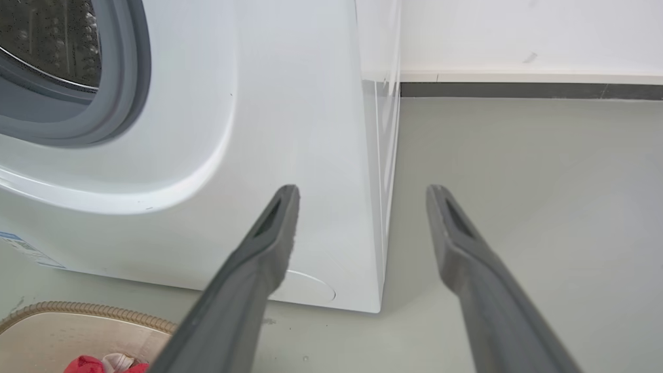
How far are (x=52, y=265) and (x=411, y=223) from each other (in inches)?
24.80

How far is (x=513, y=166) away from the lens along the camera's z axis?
0.63 metres

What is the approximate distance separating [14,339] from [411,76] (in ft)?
2.79

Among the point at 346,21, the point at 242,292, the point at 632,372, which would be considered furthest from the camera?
the point at 632,372

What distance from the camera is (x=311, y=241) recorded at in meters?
0.33

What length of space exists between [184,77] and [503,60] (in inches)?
28.78

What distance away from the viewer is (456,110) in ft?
2.54

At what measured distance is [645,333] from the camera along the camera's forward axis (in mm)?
395

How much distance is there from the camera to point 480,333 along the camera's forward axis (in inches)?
2.63

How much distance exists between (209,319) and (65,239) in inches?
20.74

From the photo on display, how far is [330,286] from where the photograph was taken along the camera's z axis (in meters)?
0.41

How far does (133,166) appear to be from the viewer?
32.9 cm

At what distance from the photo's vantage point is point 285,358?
0.46 meters

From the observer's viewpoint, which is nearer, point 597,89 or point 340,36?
point 340,36

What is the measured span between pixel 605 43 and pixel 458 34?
1.037 feet

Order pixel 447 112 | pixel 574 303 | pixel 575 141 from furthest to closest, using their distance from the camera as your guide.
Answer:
pixel 447 112, pixel 575 141, pixel 574 303

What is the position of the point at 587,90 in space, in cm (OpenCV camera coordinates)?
(61.2, -23.0, 70.2)

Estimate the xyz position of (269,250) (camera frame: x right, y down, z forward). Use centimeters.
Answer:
(-1.6, 1.6, 8.5)

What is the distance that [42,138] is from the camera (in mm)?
326

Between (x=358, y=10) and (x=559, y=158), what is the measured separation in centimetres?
64.8

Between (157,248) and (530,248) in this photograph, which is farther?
(530,248)

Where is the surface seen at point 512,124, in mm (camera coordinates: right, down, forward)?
(421, -145, 710)
